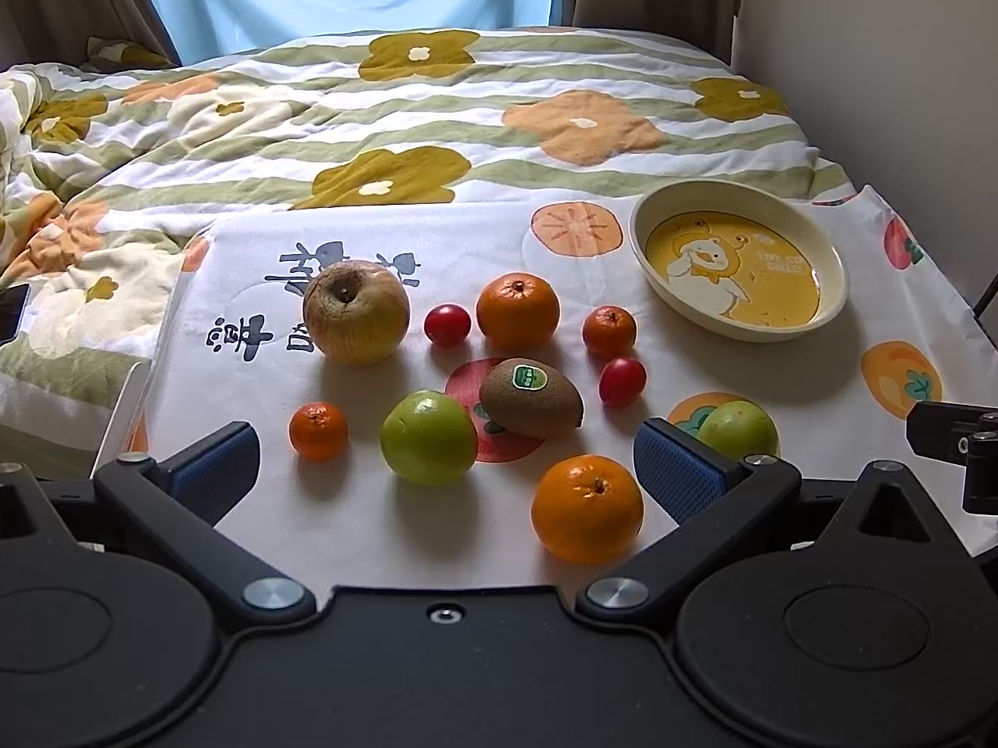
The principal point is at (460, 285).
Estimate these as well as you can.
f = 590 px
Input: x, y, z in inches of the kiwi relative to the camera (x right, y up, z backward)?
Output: (2.0, -2.5, -13.5)
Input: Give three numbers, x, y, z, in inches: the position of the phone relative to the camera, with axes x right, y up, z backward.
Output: (-27.1, -1.4, -28.2)
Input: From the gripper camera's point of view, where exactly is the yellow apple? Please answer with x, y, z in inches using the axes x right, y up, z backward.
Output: (-2.2, -0.4, -14.7)
